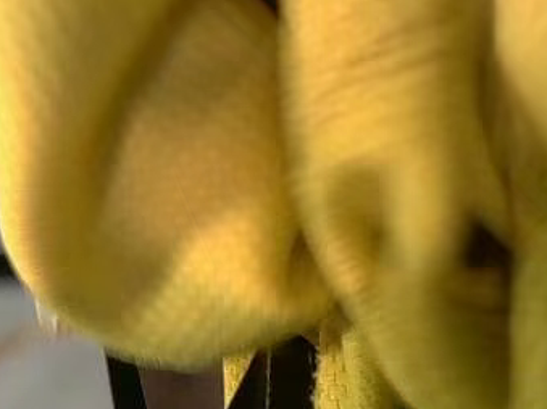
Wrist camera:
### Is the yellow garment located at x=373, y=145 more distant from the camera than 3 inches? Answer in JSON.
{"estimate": false}

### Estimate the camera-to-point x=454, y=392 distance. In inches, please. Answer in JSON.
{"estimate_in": 2.5}

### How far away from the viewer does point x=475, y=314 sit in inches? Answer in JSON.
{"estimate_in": 2.3}

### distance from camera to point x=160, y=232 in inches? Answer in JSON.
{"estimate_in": 2.4}

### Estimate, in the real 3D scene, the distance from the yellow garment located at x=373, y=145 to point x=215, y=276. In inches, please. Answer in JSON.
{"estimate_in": 0.8}

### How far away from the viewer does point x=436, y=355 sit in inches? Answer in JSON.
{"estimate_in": 2.4}

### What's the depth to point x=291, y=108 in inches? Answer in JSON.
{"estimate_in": 2.2}

